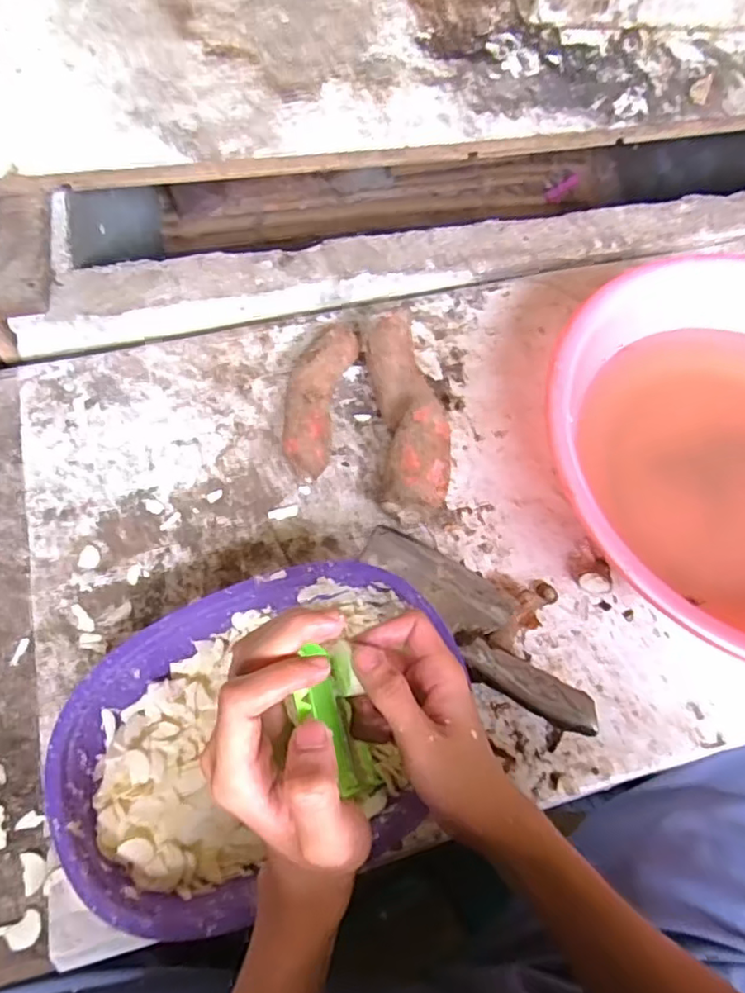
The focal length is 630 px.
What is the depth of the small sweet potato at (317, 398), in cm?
64.5
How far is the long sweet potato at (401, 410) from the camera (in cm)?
63.1
